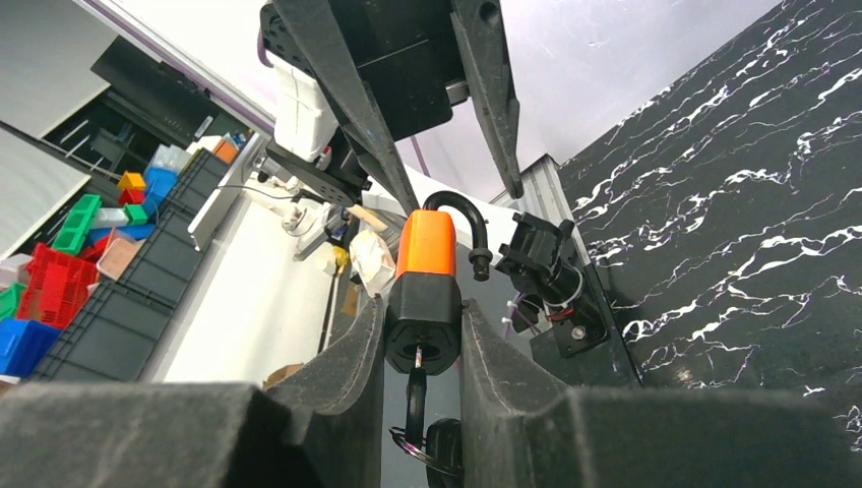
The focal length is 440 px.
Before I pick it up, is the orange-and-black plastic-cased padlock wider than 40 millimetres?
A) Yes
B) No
B
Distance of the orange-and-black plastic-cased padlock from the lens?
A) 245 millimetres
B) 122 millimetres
B
